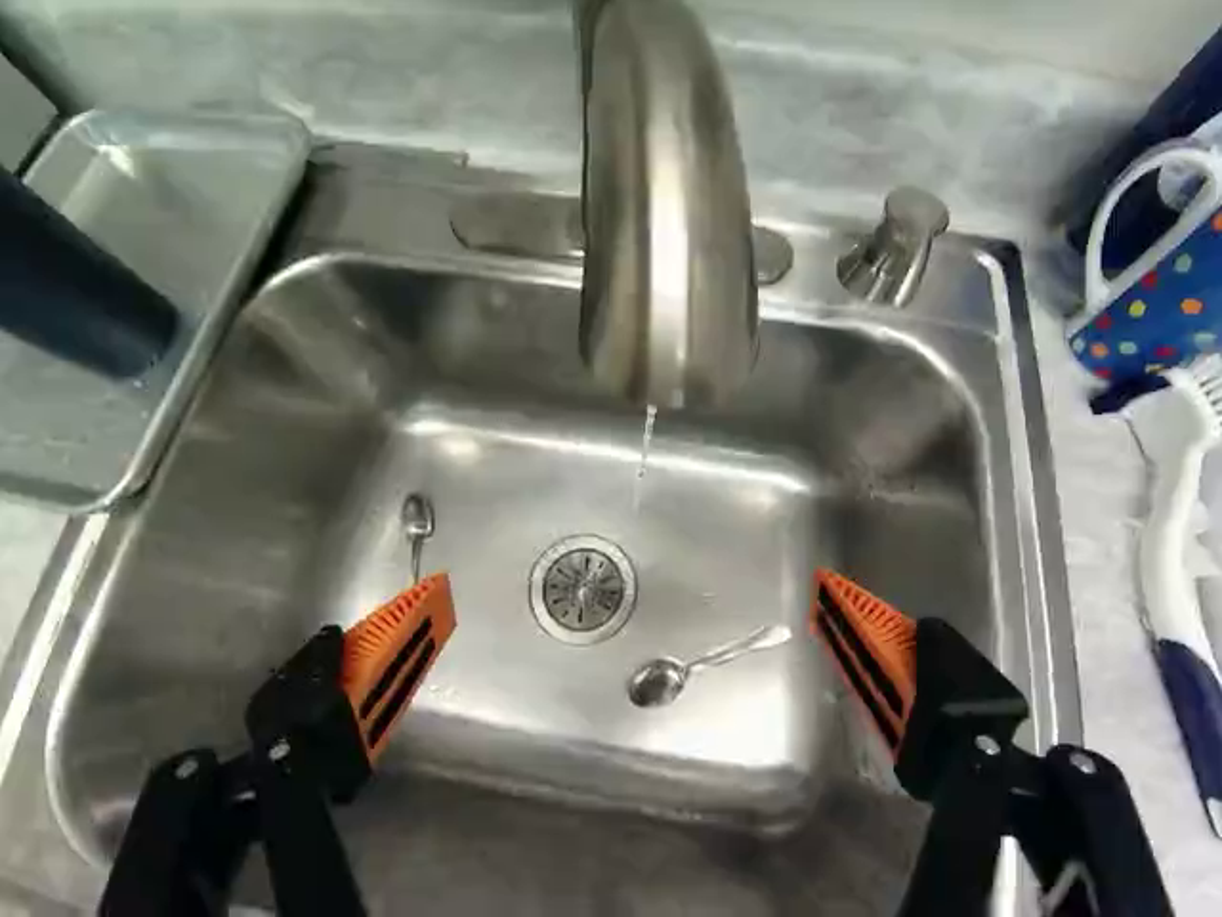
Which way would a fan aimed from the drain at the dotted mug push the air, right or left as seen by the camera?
Right
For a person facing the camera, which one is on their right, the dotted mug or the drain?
The drain
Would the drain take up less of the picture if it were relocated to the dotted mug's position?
No
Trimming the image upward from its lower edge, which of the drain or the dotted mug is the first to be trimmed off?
The drain
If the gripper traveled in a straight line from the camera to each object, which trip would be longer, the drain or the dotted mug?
The drain
